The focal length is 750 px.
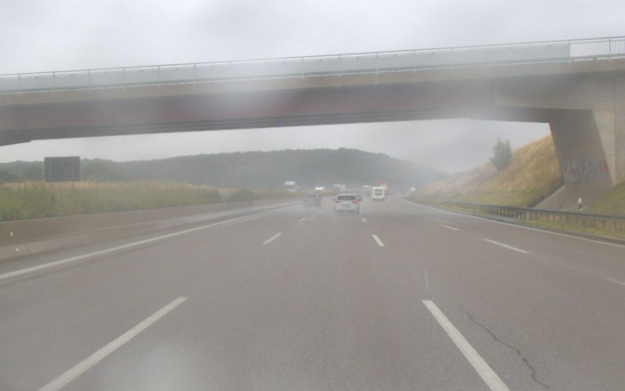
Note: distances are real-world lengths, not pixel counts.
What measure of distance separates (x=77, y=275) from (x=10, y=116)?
3939cm

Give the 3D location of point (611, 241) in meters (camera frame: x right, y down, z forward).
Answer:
(9.89, 1.47, 24.35)

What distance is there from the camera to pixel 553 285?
1253cm

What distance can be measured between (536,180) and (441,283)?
5291 centimetres

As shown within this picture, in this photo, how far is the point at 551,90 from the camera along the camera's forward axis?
44.1 meters

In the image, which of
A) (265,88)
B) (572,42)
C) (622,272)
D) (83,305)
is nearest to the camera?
(83,305)

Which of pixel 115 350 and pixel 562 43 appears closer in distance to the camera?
pixel 115 350

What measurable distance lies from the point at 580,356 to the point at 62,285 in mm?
8526

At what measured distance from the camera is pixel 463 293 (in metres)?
11.3

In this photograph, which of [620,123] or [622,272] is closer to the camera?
[622,272]

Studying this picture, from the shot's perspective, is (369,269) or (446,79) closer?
(369,269)

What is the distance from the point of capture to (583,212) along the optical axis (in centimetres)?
3461

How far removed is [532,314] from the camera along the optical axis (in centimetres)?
951

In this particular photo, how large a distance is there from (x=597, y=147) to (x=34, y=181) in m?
34.3

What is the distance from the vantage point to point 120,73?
47234 mm

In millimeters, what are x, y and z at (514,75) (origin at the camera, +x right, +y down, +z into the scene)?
(11747, -6661, 43121)

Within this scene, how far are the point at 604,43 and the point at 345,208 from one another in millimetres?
18519

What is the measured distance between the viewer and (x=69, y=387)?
599cm

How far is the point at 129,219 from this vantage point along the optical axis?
25869mm

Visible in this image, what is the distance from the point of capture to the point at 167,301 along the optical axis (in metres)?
10.5

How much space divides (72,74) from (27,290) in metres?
38.5

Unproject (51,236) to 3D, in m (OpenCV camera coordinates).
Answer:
(-6.50, 0.97, 19.11)

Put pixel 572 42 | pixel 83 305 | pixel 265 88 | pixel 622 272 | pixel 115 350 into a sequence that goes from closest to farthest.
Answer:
pixel 115 350 → pixel 83 305 → pixel 622 272 → pixel 572 42 → pixel 265 88
